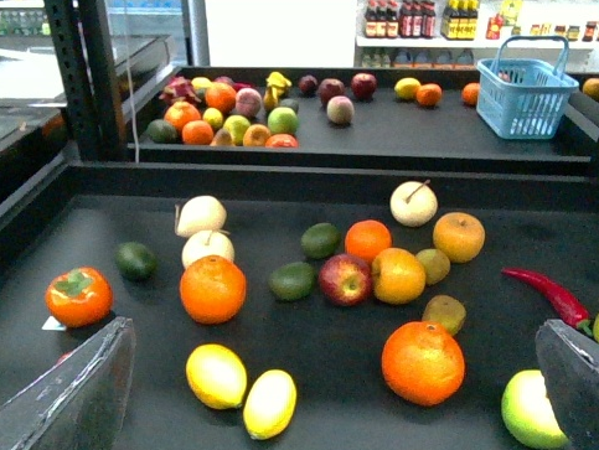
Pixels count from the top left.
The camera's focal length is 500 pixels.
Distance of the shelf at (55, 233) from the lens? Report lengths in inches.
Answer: The shelf at (55, 233) sits 38.0 inches from the camera.
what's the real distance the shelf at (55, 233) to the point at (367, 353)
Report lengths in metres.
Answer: The straight-line distance between the shelf at (55, 233) and the point at (367, 353) is 0.659 metres.
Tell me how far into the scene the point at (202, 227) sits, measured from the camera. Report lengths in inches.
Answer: In this image, the depth of the point at (202, 227) is roughly 37.0 inches.
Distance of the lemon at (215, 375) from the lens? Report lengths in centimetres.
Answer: In camera coordinates, the lemon at (215, 375) has a depth of 59.4 centimetres.
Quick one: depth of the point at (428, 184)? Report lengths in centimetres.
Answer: From where the picture was taken, the point at (428, 184) is about 107.4 centimetres away.
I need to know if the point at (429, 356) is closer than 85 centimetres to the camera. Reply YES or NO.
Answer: YES
